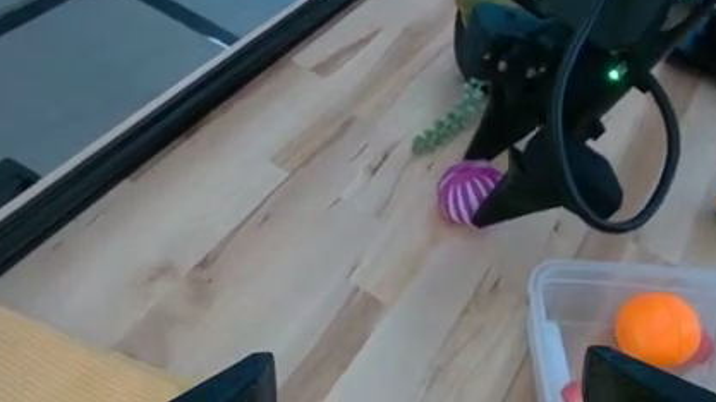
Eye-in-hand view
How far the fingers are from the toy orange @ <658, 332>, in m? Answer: Approximately 0.314m.
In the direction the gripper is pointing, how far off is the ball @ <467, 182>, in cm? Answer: Approx. 33.3cm.
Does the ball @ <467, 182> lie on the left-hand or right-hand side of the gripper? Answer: Right, as far as I can tell.
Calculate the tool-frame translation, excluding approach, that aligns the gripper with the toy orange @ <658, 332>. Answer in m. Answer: Move the gripper 0.177m right and 0.105m down.
